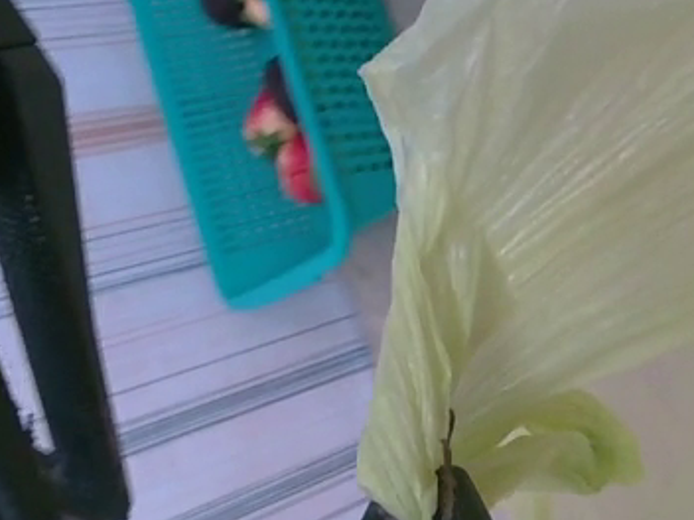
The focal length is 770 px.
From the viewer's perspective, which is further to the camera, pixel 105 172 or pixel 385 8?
pixel 105 172

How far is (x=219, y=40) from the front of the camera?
28.00 inches

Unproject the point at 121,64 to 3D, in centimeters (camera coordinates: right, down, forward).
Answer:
(-20.9, -18.4, 73.1)

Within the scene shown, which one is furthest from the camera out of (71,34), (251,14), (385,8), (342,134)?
(71,34)

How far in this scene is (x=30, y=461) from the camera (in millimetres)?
110

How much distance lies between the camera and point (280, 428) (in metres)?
0.69

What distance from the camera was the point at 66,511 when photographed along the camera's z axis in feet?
0.41

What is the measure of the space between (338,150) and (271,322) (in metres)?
0.28

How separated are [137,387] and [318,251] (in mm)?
188

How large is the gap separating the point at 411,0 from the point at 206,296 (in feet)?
1.07

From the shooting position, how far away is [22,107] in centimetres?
11.9

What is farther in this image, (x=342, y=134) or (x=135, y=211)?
(x=135, y=211)

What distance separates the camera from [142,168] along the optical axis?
711mm

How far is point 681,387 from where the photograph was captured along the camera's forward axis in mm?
379

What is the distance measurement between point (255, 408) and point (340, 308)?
0.12 meters

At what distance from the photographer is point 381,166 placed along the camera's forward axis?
497 millimetres

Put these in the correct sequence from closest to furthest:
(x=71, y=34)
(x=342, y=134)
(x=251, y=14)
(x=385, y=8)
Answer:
(x=342, y=134), (x=385, y=8), (x=251, y=14), (x=71, y=34)

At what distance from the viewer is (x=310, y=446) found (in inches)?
27.48

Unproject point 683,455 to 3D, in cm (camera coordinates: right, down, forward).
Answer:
(17.2, 10.0, 38.0)

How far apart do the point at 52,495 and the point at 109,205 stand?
60.5 centimetres

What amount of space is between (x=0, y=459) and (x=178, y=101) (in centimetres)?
61.8

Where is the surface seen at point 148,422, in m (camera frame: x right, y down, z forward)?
(-0.162, 0.134, 0.653)
